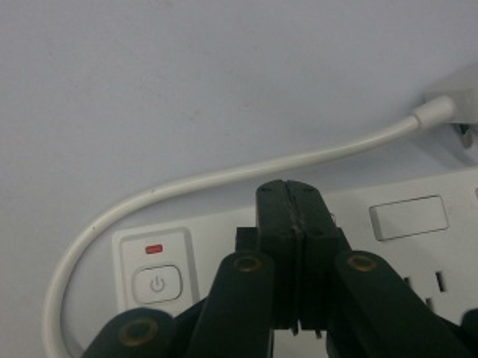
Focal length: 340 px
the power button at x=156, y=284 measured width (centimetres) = 1.9
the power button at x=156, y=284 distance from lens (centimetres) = 13.3
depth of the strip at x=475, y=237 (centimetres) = 13.4
